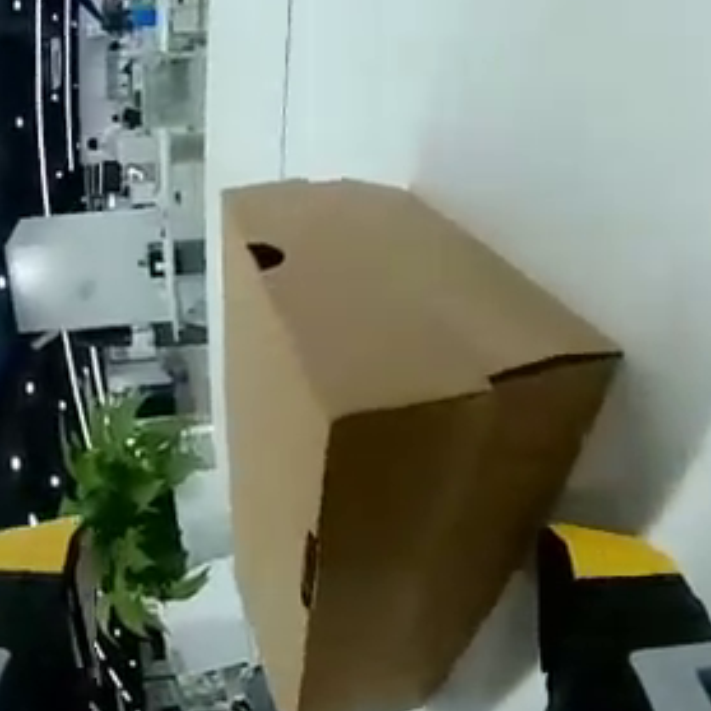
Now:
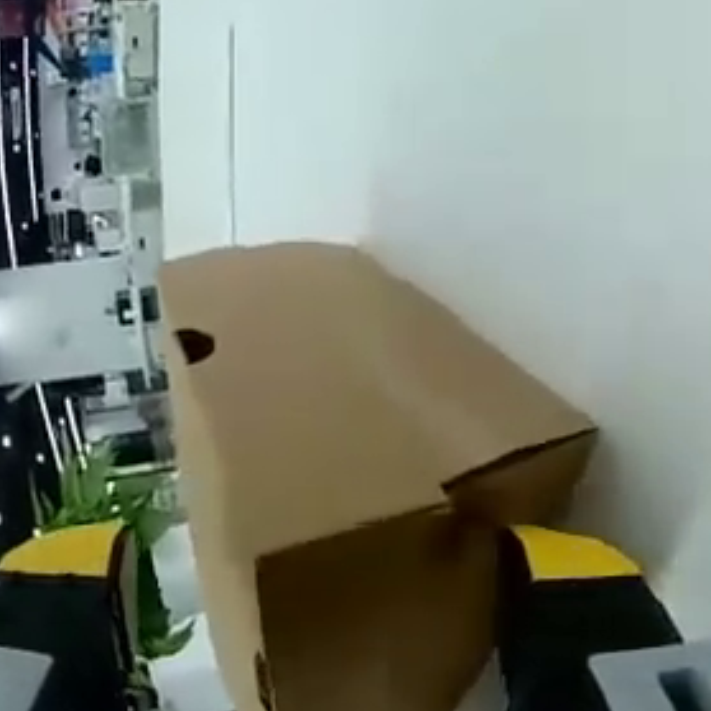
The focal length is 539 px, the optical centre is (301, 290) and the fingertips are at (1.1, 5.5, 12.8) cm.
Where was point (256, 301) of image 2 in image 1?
[321, 224]
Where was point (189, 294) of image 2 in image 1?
[259, 214]
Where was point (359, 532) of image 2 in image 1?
[416, 408]
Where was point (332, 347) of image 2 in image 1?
[390, 264]
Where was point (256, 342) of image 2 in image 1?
[321, 256]
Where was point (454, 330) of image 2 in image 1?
[495, 263]
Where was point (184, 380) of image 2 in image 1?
[253, 288]
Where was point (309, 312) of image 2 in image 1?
[368, 235]
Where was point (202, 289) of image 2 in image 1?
[271, 210]
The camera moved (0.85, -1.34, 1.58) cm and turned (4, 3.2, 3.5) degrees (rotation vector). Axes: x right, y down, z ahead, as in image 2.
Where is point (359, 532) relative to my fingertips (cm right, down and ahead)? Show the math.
Same point in image 1: (416, 408)
Lens distortion: too large to triangulate
Depth by eye ≈ 9.2 cm
Right of the camera ≈ 1.1 cm
Down from the camera ≈ 4.5 cm
Offset = (right, down, depth) - fingertips = (1.1, 4.5, 9.2) - (1.1, 5.5, 12.8) = (0.0, -1.0, -3.6) cm
Is that point where the fingertips would close? maybe
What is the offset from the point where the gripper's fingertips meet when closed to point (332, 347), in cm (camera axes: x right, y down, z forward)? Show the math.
Same point in image 1: (390, 264)
Lens distortion: small
Corrected for the turn = (390, 264) rotated by (-4, -3.2, -3.5) degrees = (359, 297)
Shift in y = 297 - 347 = -50 px
Pixels from centre = 297 - 290 = 7 px
Depth = (focal length * move down - pixels from centre * move ahead) / shift = (539 * (-1.34) - 7 * 1.58) / (-50) = (-722.26 - 11.06) / (-50) = -733.32 / (-50) = 14.7 cm
Right of the camera = (x - centre x) * depth / focal length = (332 - 301) * 14.7 / 539 = 0.8 cm
Down from the camera = (y - centre y) * depth / focal length = (347 - 290) * 14.7 / 539 = 1.6 cm
Offset = (right, down, depth) - fingertips = (0.8, 1.6, 14.7) - (1.1, 5.5, 12.8) = (-0.3, -3.9, 1.9) cm
Is that point where the fingertips would close? no
